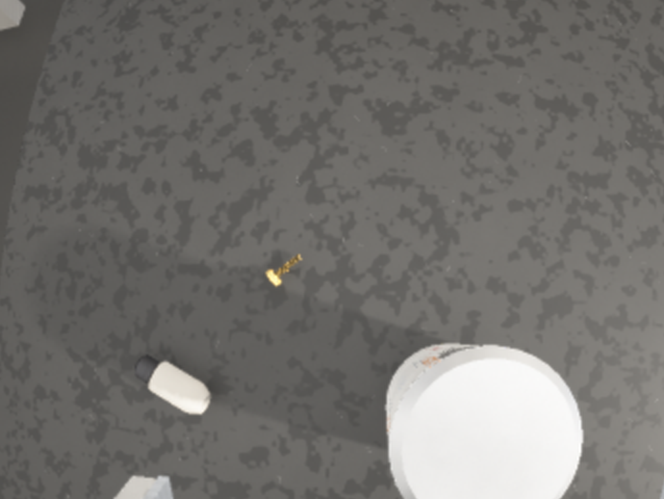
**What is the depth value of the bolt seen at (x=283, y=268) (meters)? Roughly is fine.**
0.29 m.

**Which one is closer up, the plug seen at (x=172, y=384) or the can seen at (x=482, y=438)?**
The can.

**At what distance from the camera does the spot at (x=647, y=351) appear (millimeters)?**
262 mm.

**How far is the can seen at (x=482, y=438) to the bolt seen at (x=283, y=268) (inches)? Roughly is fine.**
6 in.

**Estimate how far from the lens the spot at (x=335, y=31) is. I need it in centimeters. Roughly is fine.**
32 cm.

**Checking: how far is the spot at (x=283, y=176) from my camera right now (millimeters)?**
301 mm.

